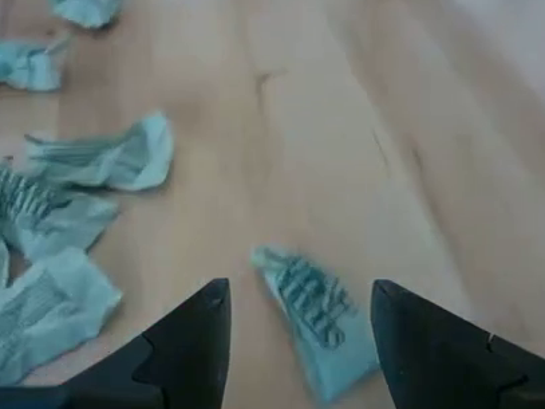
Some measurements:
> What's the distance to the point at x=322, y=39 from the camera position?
216 millimetres
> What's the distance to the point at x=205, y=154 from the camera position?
172 millimetres
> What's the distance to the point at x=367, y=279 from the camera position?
139 millimetres
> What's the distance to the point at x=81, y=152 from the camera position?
164 millimetres
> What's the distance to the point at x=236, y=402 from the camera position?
117 millimetres
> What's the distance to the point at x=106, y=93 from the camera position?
196 millimetres
